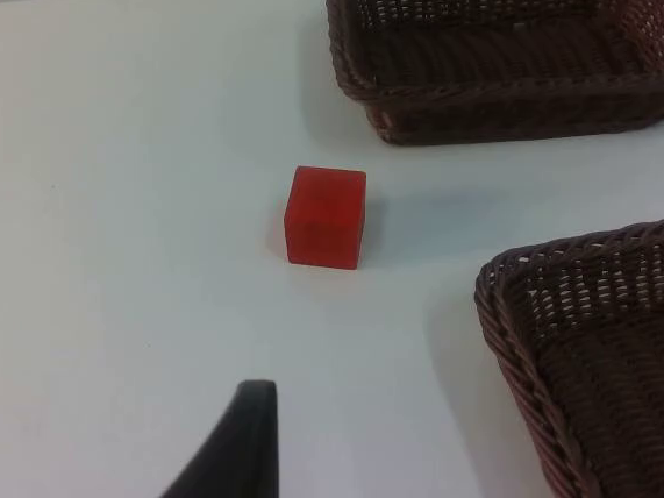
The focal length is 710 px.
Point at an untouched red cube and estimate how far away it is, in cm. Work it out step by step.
Location: (325, 217)
Opposite edges: (320, 266), (329, 167)
Apparent size = sqrt((329 - 320)^2 + (266 - 167)^2) = 99 px
True size ≈ 6.7 cm
Depth = focal length * true size / apparent size = 710 * 6.7 / 99 = 48.1 cm
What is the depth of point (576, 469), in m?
0.331
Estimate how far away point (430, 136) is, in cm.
54.8
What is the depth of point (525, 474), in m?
0.393
